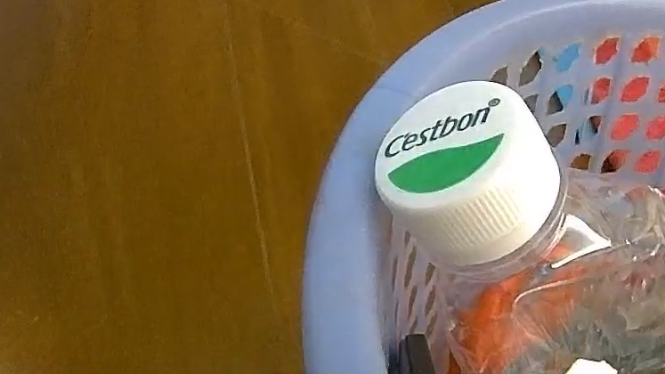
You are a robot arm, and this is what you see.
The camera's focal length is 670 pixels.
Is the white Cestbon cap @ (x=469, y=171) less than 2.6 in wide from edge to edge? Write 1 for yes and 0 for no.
1
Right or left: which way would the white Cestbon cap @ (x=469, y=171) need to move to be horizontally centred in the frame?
left
